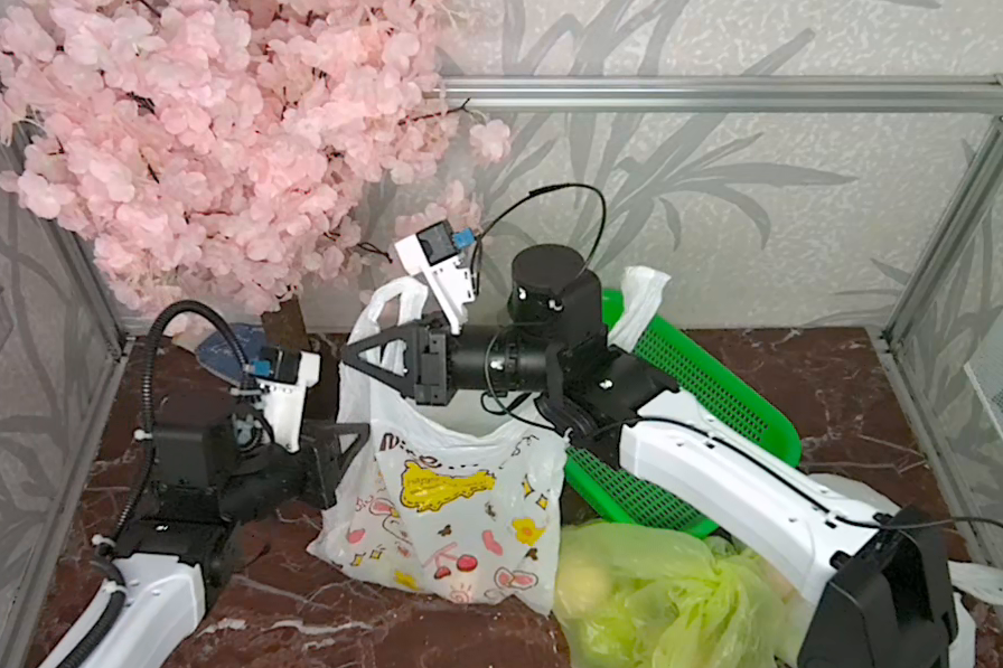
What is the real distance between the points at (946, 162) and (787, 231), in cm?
20.4
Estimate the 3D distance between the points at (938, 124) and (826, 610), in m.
0.783
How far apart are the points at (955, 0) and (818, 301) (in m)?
0.444
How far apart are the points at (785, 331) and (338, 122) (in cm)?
79.1
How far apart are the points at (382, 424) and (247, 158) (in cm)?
28.5
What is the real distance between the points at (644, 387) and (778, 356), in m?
0.664
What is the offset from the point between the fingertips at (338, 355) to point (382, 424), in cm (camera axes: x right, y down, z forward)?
3.4, 6.2, 4.1
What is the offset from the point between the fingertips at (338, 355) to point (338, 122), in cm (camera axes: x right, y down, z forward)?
-0.3, -21.1, 2.1
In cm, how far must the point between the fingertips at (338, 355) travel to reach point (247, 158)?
22.3
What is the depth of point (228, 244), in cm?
82.0
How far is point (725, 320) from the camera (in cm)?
126.7
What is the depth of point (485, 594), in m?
0.906
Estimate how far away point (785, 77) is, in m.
0.973
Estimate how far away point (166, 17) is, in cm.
61.7
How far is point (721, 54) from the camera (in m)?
0.955
